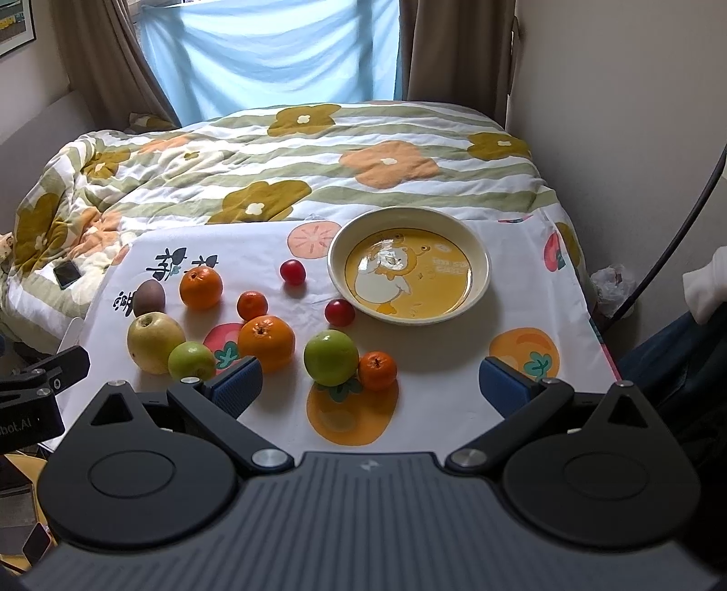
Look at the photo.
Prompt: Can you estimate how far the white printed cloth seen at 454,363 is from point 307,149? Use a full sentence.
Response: Measured in 3D, the distance from point 307,149 to the white printed cloth seen at 454,363 is 912 millimeters.

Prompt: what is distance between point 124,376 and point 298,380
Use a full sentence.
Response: As the crow flies, point 124,376 to point 298,380 is 231 millimeters.

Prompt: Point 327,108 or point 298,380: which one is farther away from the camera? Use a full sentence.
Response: For point 327,108 versus point 298,380, the deeper object is point 327,108.

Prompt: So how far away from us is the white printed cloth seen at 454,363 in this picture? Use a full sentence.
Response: The image puts the white printed cloth seen at 454,363 at a depth of 349 millimeters.

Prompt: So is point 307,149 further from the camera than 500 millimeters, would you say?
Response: Yes.

